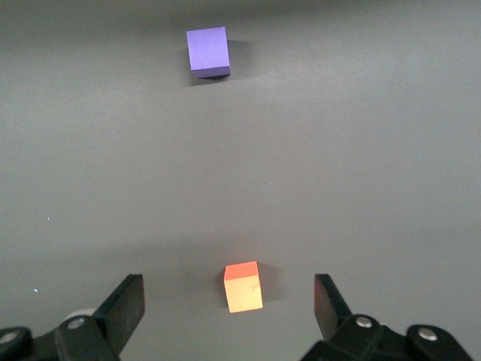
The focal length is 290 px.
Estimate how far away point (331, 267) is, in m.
0.565
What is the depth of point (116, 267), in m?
0.568
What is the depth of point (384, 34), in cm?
50.6
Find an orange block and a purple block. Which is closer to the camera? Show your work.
Orange block: at (241, 277), depth ≈ 51.0 cm
Purple block: at (207, 43), depth ≈ 45.8 cm
Depths: 45.8 < 51.0
Closer: purple block
